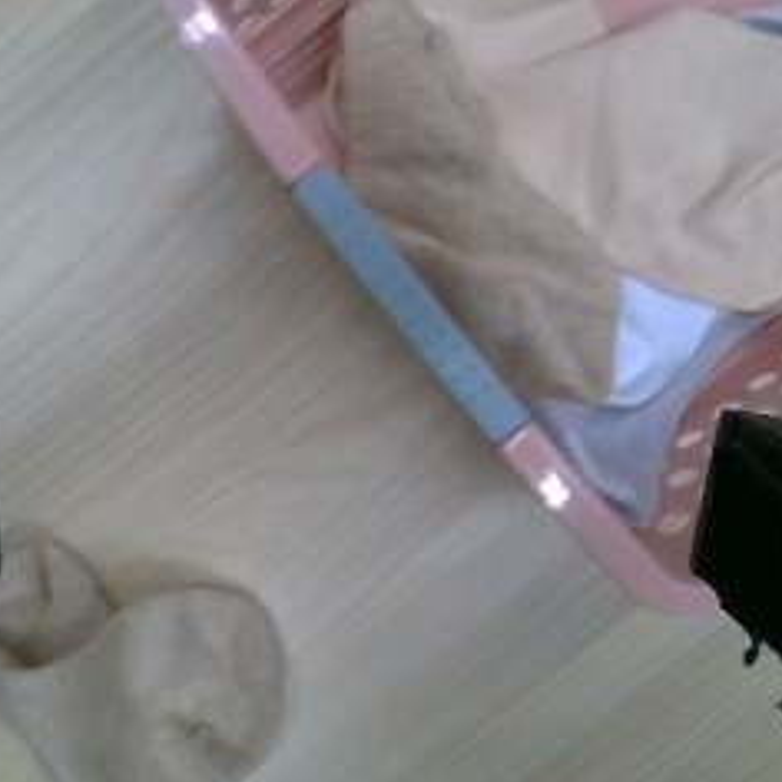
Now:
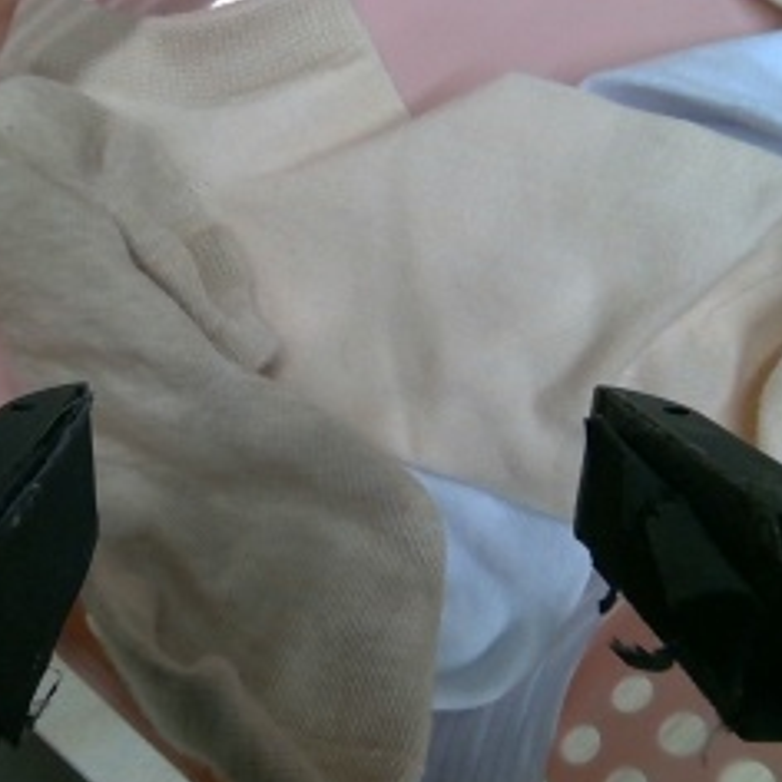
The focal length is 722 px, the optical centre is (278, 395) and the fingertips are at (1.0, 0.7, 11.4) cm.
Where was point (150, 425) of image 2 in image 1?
[445, 207]
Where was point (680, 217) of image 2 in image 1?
out of view
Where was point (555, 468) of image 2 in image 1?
[687, 260]
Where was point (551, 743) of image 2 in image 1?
[671, 440]
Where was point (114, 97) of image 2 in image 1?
[430, 11]
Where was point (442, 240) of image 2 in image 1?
[629, 110]
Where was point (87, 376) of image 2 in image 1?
[405, 176]
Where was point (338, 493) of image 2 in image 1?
[556, 254]
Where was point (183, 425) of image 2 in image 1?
[468, 205]
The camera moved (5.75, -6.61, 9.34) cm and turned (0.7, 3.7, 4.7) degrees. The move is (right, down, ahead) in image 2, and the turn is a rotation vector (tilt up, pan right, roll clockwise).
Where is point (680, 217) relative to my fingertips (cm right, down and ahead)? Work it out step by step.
In image 1: out of view, so can't triangulate
Depth by eye: about 13.8 cm
Right of the camera = (x - centre x) * depth / focal length = (680 - 278) * 13.8 / 722 = 7.7 cm
Down from the camera = (y - centre y) * depth / focal length = (217 - 395) * 13.8 / 722 = -3.4 cm
Offset = (right, down, depth) - fingertips = (7.7, -3.4, 13.8) - (1.0, 0.7, 11.4) = (6.7, -4.1, 2.4) cm
Would the fingertips close on that exact spot? no
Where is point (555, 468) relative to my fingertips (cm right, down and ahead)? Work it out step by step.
In image 1: (687, 260)
Lens distortion: small
Corrected for the turn = (687, 260) rotated by (-0.7, -3.7, -4.7) degrees = (615, 243)
Disparity in y = 243 - 468 = -225 px
Pixels from centre = 243 - 395 = -152 px
Depth = (focal length * move down - pixels from centre * move ahead) / disparity = (722 * (-6.61) - (-152) * 9.34) / (-225) = (-4772.42 - (-1419.68)) / (-225) = -3352.74 / (-225) = 14.9 cm
Right of the camera = (x - centre x) * depth / focal length = (555 - 278) * 14.9 / 722 = 5.7 cm
Down from the camera = (y - centre y) * depth / focal length = (468 - 395) * 14.9 / 722 = 1.5 cm
Offset = (right, down, depth) - fingertips = (5.7, 1.5, 14.9) - (1.0, 0.7, 11.4) = (4.7, 0.8, 3.5) cm
Would the fingertips close on that exact spot? no
